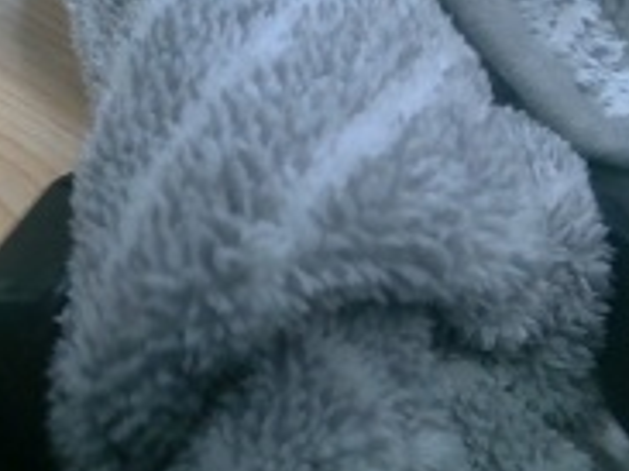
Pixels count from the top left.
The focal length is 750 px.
What's the camera's distance to pixel (503, 49)?
85 mm
Give me the range from the camera to pixel (22, 111).
134 mm
What's the depth of pixel (369, 36) in this frame?
73 mm
Find the distance between pixel (438, 60) and the camera.
76 mm
Please report the distance between the lens and pixel (479, 331).
74 mm
Please tell me the depth of pixel (232, 1) as seen from the camera.
73 mm
Tell me the distance between the camera and pixel (5, 139).
133 mm
